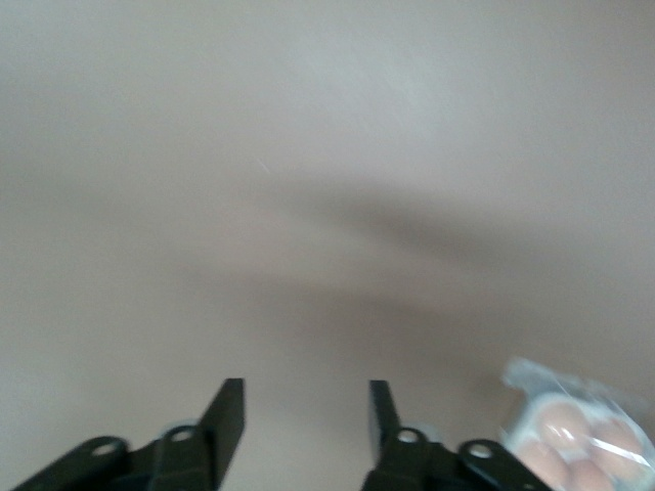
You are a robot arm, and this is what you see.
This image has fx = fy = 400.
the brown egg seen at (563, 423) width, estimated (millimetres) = 44
